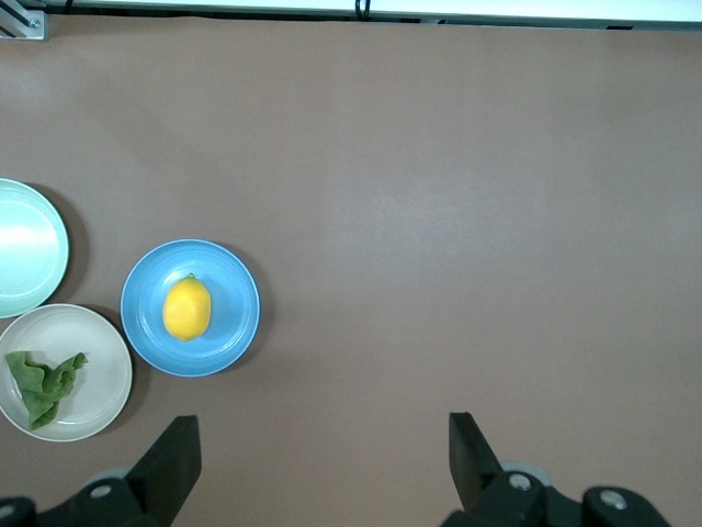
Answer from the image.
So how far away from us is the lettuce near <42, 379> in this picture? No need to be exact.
0.59 m.

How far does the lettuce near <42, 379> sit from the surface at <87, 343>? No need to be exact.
0.07 m.

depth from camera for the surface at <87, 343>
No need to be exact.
0.62 m.

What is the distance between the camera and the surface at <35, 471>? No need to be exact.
0.63 m.

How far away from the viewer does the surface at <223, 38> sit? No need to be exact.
0.62 m.

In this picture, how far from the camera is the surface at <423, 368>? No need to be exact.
0.64 m.

